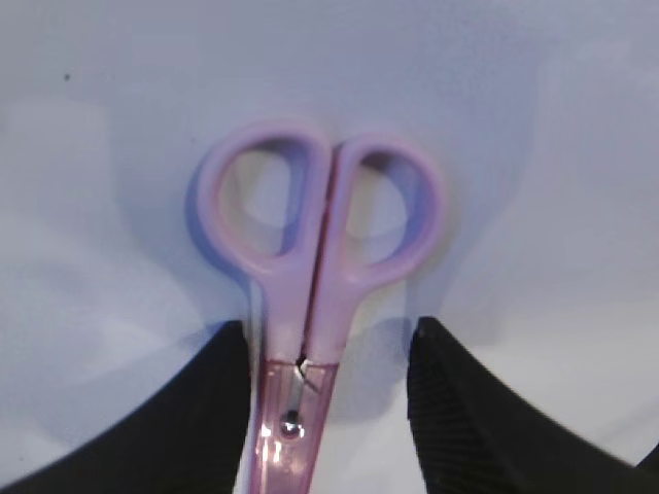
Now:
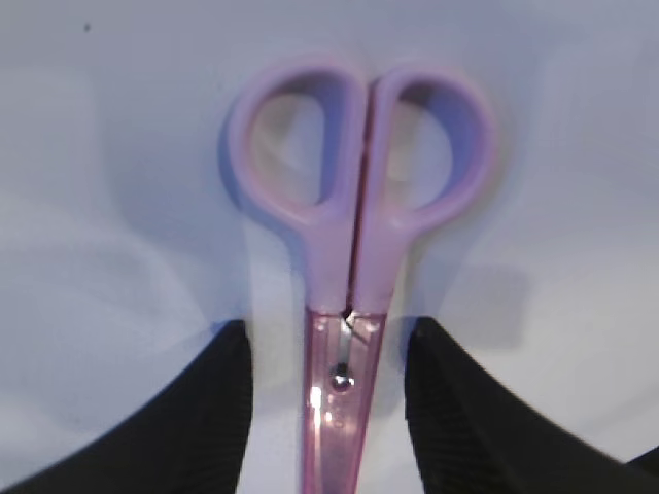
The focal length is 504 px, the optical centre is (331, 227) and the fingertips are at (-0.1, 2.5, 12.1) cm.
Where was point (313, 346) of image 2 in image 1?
[266, 391]
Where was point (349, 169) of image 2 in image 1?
[310, 226]
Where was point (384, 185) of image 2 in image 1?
[342, 243]
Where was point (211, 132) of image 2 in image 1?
[180, 185]
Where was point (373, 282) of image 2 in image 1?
[327, 333]
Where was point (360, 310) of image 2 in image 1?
[313, 359]
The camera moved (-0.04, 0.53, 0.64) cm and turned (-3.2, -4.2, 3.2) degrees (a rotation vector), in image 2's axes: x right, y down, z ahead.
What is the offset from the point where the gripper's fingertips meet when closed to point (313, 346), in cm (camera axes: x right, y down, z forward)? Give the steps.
Same point in image 1: (266, 391)
Lens distortion: small
Corrected for the turn = (266, 391) rotated by (3.2, 4.2, -3.2) degrees = (312, 362)
Shift in y = 362 - 346 = 16 px
Pixels from centre = 362 - 227 = 135 px
Depth = (focal length × move down - pixels from centre × move ahead) / shift = (504 × 0.53 - 135 × 0.64) / 16 = (267.12 - 86.4) / 16 = 180.72 / 16 = 11.3 cm
Right of the camera = (x - centre x) × depth / focal length = (313 - 331) × 11.3 / 504 = -0.4 cm
Down from the camera = (y - centre y) × depth / focal length = (346 - 227) × 11.3 / 504 = 2.7 cm
From the fingertips = (right, down, depth) - fingertips = (-0.4, 2.7, 11.3) - (-0.1, 2.5, 12.1) = (-0.3, 0.2, -0.8) cm
Between the fingers? yes
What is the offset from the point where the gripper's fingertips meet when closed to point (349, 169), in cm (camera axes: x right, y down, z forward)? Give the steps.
Same point in image 1: (310, 226)
Lens distortion: small
Corrected for the turn = (310, 226) rotated by (3.2, 4.2, -3.2) degrees = (346, 198)
Shift in y = 198 - 169 = 29 px
Pixels from centre = 198 - 227 = -29 px
Depth = (focal length × move down - pixels from centre × move ahead) / shift = (504 × 0.53 - (-29) × 0.64) / 29 = (267.12 - (-18.56)) / 29 = 285.68 / 29 = 9.9 cm
Right of the camera = (x - centre x) × depth / focal length = (349 - 331) × 9.9 / 504 = 0.4 cm
Down from the camera = (y - centre y) × depth / focal length = (169 - 227) × 9.9 / 504 = -1.1 cm
From the fingertips = (right, down, depth) - fingertips = (0.4, -1.1, 9.9) - (-0.1, 2.5, 12.1) = (0.5, -3.6, -2.2) cm
Between the fingers? no
